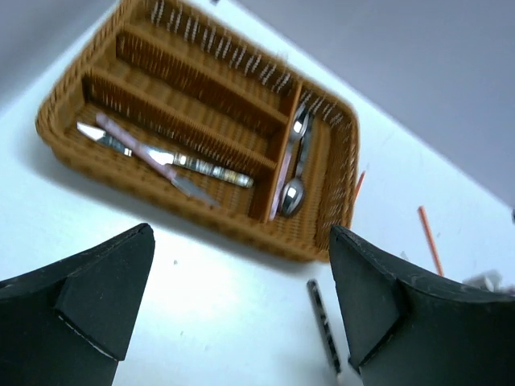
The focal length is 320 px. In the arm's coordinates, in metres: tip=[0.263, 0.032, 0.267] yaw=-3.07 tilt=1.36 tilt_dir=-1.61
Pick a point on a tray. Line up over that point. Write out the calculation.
Tray: pixel (194, 88)
Where the gripper would land: (141, 298)
Offset right in the image ≈ 0.023 m
Offset up in the image ≈ 0.286 m
Image right, in the arm's axes = (cos(yaw), sin(yaw)) = (cos(-3.07), sin(-3.07)) = (-0.997, -0.072)
Image up, in the arm's axes = (-sin(yaw), cos(yaw)) = (0.072, -0.997)
Move = offset right × image right + offset up × image up = 0.023 × (-0.997, -0.072) + 0.286 × (0.072, -0.997) = (-0.002, -0.287) m
Target = tip + move = (0.263, 0.032) + (-0.002, -0.287) = (0.261, -0.255) m
Length of the move = √((-0.002)² + (-0.287)²) = 0.287 m
Already lined up (within 0.02 m)? 0.287 ≥ 0.02, so no
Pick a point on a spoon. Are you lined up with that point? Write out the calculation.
Spoon: pixel (292, 196)
Where the gripper would land: (141, 298)
Offset right in the image ≈ 0.190 m
Offset up in the image ≈ 0.156 m
Image right, in the arm's axes = (cos(yaw), sin(yaw)) = (cos(-3.07), sin(-3.07)) = (-0.997, -0.072)
Image up, in the arm's axes = (-sin(yaw), cos(yaw)) = (0.072, -0.997)
Move = offset right × image right + offset up × image up = 0.190 × (-0.997, -0.072) + 0.156 × (0.072, -0.997) = (-0.178, -0.169) m
Target = tip + move = (0.263, 0.032) + (-0.178, -0.169) = (0.085, -0.137) m
Length of the move = √((-0.178)² + (-0.169)²) = 0.245 m
Lined up (within 0.02 m)? 0.245 ≥ 0.02, so no
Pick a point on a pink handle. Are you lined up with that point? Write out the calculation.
Pink handle: pixel (106, 124)
Where the gripper would land: (141, 298)
Offset right in the image ≈ -0.076 m
Offset up in the image ≈ 0.196 m
Image right, in the arm's axes = (cos(yaw), sin(yaw)) = (cos(-3.07), sin(-3.07)) = (-0.997, -0.072)
Image up, in the arm's axes = (-sin(yaw), cos(yaw)) = (0.072, -0.997)
Move = offset right × image right + offset up × image up = -0.076 × (-0.997, -0.072) + 0.196 × (0.072, -0.997) = (0.090, -0.190) m
Target = tip + move = (0.263, 0.032) + (0.090, -0.190) = (0.353, -0.158) m
Length of the move = √(0.090² + (-0.190)²) = 0.210 m
Lined up (within 0.02 m)? 0.210 ≥ 0.02, so no
